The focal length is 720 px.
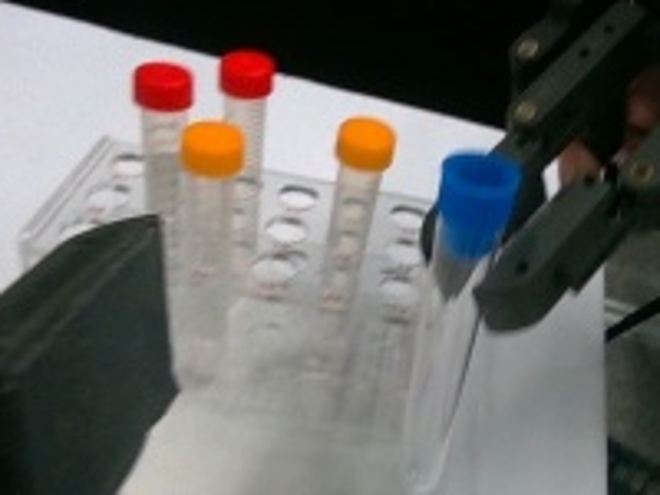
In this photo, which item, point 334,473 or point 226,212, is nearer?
point 226,212

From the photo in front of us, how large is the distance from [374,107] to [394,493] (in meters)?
0.314

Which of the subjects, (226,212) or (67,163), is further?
(67,163)

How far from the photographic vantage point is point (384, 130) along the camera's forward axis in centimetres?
25.6

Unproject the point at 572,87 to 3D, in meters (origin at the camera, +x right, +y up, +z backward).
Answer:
(0.065, 0.043, -0.185)

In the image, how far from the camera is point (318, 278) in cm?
27.1

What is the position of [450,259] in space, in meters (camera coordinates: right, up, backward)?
(0.027, -0.003, -0.161)

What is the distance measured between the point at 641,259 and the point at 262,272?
142.1 centimetres

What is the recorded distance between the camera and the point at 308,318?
0.269 m

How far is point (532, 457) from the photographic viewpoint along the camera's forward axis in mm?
298

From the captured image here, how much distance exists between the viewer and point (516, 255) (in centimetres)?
15.8

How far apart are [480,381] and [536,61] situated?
0.176 m

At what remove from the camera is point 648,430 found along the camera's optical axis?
1157 mm

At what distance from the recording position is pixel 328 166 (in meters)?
0.455

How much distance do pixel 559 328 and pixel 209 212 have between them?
19.9 centimetres

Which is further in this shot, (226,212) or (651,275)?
(651,275)

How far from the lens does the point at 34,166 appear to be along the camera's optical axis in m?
0.423
